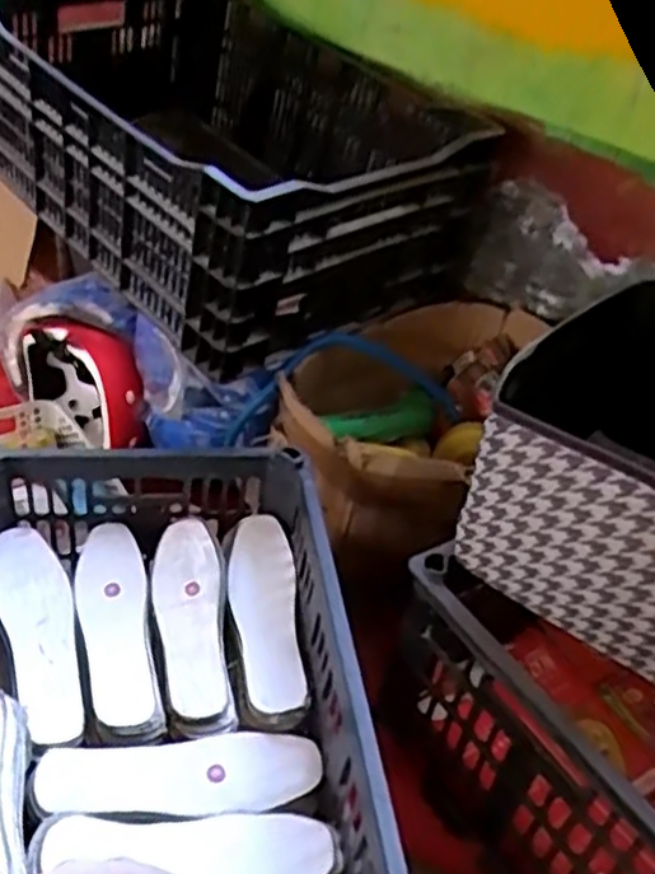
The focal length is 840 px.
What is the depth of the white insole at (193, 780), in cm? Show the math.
Edge pixels: (30, 791), (322, 766)
Real size ≈ 24.3 cm
Apparent size = √((322 - 30)² + (791 - 766)²) = 293 px
Depth = focal length · real size / apparent size = 840 · 24.3 / 293 = 69.7 cm
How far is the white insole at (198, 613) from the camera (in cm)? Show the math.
Edge pixels: (181, 519), (200, 735)
Real size ≈ 20.6 cm
Apparent size = √((200 - 181)² + (735 - 519)²) = 217 px
Depth = focal length · real size / apparent size = 840 · 20.6 / 217 = 79.7 cm
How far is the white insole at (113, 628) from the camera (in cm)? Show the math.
Edge pixels: (103, 523), (129, 734)
Real size ≈ 20.3 cm
Apparent size = √((129 - 103)² + (734 - 523)²) = 213 px
Depth = focal length · real size / apparent size = 840 · 20.3 / 213 = 80.1 cm
